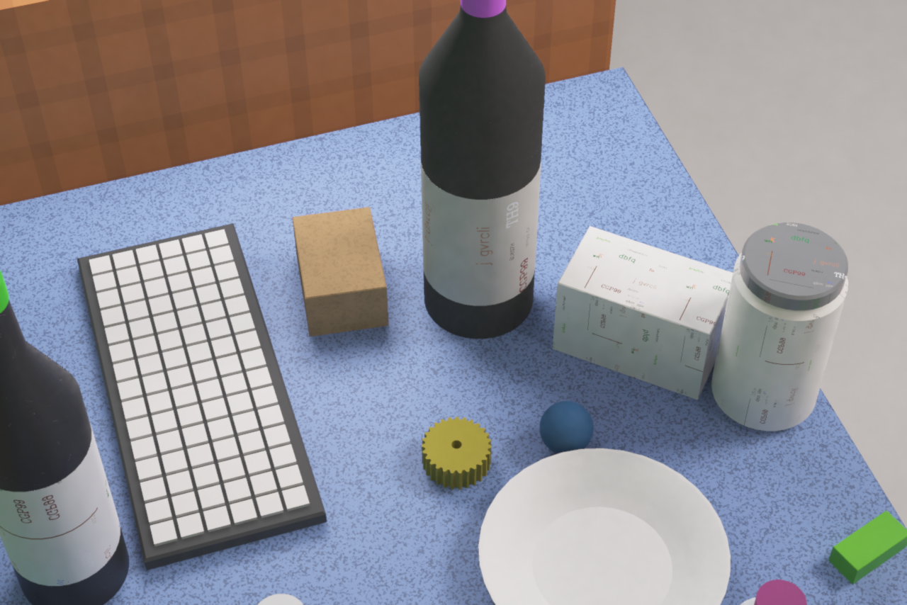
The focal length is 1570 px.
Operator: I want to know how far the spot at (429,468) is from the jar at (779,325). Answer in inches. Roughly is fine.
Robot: 11 inches.
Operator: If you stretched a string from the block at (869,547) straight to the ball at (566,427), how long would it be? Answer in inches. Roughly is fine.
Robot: 9 inches.
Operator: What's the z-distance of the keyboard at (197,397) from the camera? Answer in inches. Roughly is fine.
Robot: 46 inches.
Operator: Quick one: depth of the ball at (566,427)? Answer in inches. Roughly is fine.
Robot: 45 inches.
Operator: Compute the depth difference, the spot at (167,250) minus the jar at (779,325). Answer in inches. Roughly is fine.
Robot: 8 inches.
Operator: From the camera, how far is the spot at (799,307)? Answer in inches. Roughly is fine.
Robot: 42 inches.
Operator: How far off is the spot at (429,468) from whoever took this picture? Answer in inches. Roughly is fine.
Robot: 45 inches.
